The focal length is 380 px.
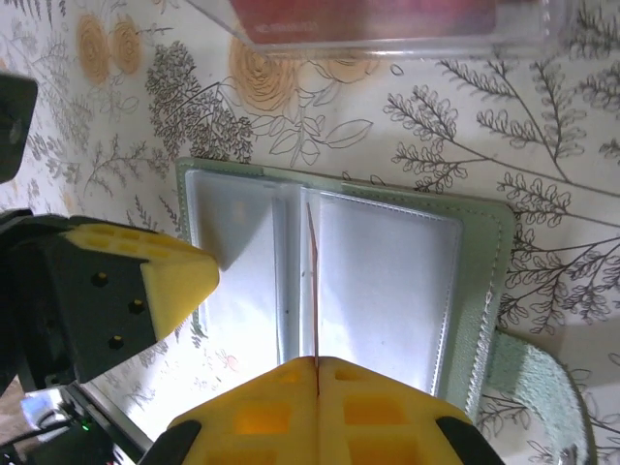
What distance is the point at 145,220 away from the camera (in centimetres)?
24.4

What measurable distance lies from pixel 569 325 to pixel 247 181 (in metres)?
0.12

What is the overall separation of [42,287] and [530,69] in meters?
0.18

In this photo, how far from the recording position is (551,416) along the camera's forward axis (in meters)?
0.11

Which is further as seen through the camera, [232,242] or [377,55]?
[232,242]

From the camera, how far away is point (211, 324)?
22.0cm

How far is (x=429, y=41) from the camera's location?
0.364 feet

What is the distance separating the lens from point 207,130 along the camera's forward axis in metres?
0.18

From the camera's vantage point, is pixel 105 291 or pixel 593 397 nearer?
pixel 593 397

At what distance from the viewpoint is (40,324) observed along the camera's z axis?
14.5 cm

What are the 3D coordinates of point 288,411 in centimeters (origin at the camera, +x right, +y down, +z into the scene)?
(-0.5, 3.3, 6.9)

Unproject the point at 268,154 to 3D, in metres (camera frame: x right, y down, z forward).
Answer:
(-0.019, -0.033, 0.163)

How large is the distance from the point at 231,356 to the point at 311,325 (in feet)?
0.27

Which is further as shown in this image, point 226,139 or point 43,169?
point 43,169

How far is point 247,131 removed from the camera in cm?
16.7

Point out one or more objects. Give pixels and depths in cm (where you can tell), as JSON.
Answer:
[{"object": "floral table", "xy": [542, 145], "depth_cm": 10.1}, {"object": "clear case", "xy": [291, 39]}, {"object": "card holder", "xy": [477, 291], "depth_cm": 11.6}, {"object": "red credit card", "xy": [313, 281], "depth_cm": 15.6}]

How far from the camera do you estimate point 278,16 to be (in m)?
0.14

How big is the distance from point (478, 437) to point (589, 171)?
0.08 m
